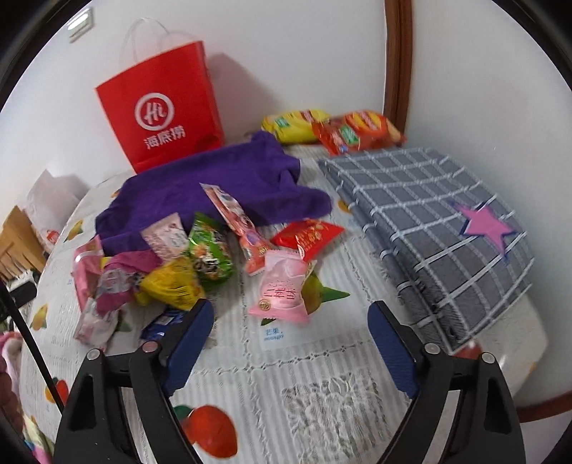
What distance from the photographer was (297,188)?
0.266m

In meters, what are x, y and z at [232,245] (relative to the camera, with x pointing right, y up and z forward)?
(-0.072, -0.002, 0.264)

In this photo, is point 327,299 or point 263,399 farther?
point 327,299

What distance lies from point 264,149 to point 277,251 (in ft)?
0.803

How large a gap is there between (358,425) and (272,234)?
0.747 feet

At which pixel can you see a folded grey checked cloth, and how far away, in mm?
(429, 228), 217 mm

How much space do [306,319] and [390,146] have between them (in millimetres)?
408

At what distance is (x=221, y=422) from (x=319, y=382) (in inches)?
3.61

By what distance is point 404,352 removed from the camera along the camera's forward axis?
6.9 cm

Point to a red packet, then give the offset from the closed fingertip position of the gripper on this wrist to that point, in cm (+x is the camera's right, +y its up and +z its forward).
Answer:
(309,237), offset (1.8, 4.2, 10.0)

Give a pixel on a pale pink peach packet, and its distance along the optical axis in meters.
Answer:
(284, 285), 0.202 meters

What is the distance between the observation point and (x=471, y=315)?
142 mm

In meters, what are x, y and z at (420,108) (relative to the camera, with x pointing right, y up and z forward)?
(0.344, 0.357, 0.425)

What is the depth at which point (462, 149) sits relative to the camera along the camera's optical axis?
34.6 cm

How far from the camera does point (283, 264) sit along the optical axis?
0.220m

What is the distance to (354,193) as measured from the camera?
0.878 feet

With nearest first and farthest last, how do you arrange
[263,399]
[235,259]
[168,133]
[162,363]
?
[162,363] → [263,399] → [235,259] → [168,133]

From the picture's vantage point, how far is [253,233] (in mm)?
235

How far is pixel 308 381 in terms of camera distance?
156mm

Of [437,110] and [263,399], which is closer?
[263,399]

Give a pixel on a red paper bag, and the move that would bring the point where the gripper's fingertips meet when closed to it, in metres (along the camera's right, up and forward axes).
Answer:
(160,107), offset (-0.255, 0.303, 0.184)
